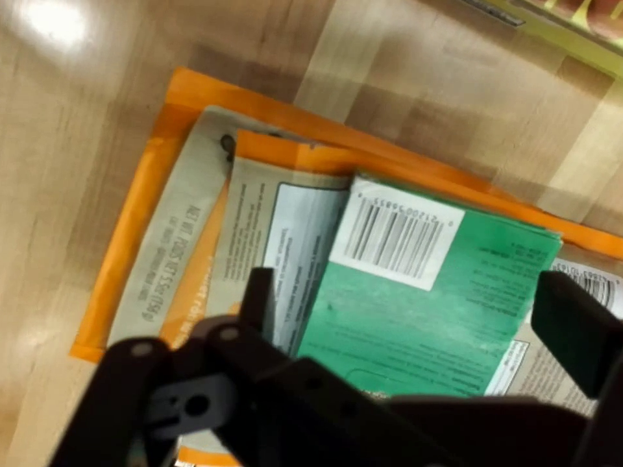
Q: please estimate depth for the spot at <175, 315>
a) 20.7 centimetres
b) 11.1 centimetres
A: a)
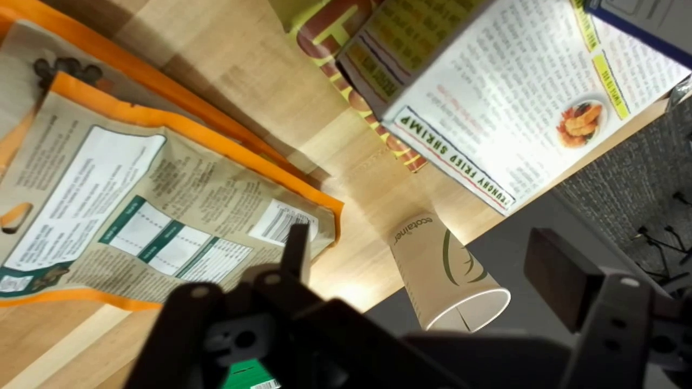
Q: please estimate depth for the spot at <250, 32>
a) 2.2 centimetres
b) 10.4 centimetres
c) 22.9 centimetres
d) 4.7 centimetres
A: c)
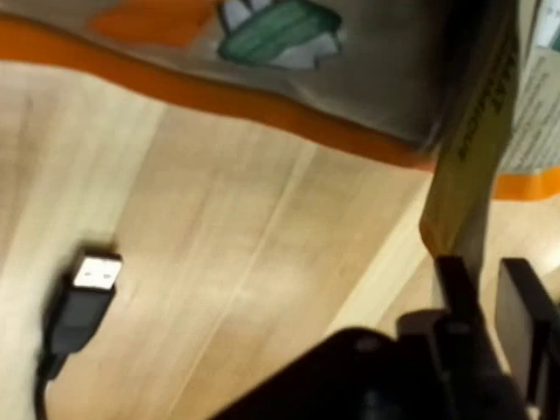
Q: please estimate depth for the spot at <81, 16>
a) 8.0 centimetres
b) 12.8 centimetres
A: b)
